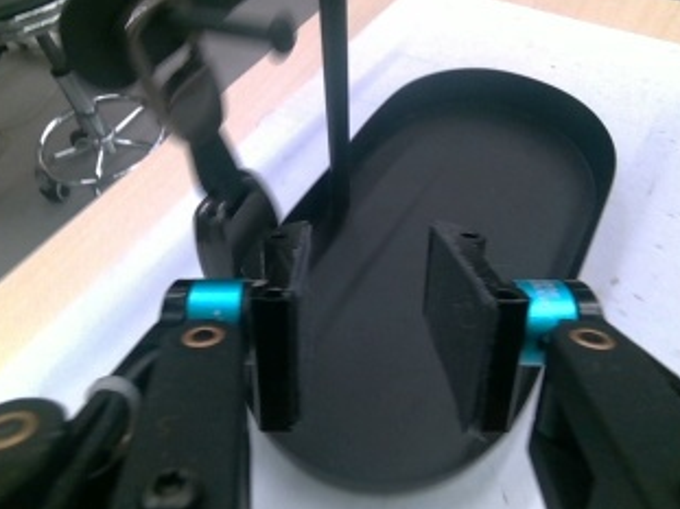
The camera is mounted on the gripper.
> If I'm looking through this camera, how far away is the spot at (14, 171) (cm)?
Somewhere near 126.1 centimeters.
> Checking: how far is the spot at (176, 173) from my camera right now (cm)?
I'd estimate 35.6 centimeters.
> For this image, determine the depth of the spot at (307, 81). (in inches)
About 15.7 inches.
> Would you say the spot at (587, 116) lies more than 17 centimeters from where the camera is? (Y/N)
Y
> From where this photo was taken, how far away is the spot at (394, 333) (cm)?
Somewhere near 26.0 centimeters.
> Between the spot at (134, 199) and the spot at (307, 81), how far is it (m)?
approx 0.170 meters
